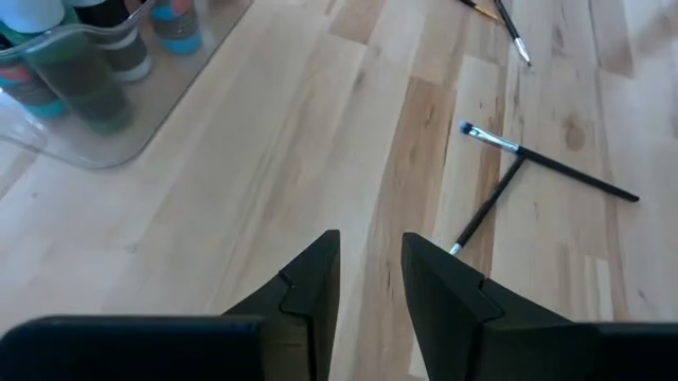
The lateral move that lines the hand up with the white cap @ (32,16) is 6.1 inches left.
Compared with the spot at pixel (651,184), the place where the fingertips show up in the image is lower.
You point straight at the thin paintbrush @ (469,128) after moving 3.7 inches right and 0.4 inches up.
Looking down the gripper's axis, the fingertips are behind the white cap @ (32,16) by 3.2 inches.
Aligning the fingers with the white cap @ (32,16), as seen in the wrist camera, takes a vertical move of 3.1 inches up.
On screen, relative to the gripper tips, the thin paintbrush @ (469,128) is higher.
